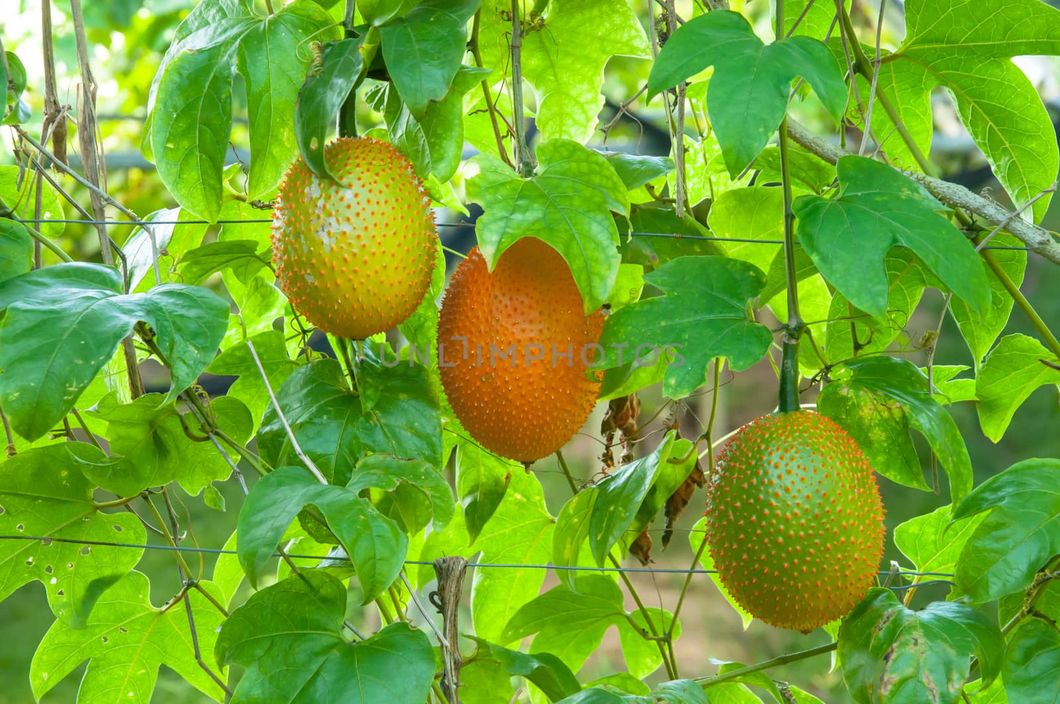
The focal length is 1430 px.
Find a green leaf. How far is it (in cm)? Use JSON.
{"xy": [746, 79], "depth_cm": 82.1}
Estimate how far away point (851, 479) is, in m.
0.881
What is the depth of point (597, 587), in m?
1.108
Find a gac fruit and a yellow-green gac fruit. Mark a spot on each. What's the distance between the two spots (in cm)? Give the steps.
Gac fruit: pixel (519, 350), depth ≈ 91.6 cm
Yellow-green gac fruit: pixel (795, 520), depth ≈ 86.6 cm
Gap in the image plane ≈ 19.7 cm
Depth gap = 91.6 − 86.6 = 5.0 cm
Distance = √(gap in the image plane² + depth gap²) = √(19.7² + 5.0²) = 20.3 cm
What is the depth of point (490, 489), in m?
1.113
